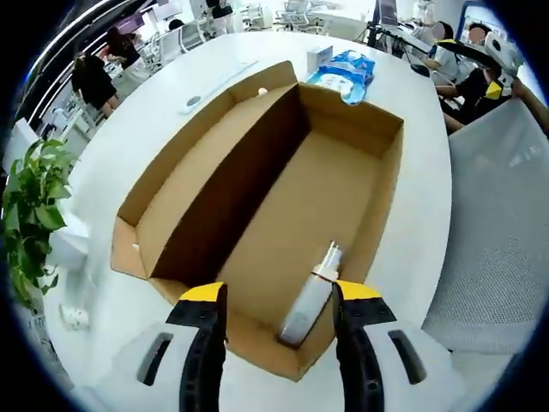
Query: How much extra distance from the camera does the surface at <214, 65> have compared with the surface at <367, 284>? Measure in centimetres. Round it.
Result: 26
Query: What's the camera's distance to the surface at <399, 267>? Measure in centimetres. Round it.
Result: 19
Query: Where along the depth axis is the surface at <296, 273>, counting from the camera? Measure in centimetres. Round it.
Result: 20
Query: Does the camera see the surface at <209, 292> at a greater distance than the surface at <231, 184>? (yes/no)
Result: No
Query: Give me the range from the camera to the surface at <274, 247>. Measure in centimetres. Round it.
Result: 21
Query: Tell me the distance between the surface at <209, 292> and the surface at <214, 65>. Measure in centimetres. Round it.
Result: 67
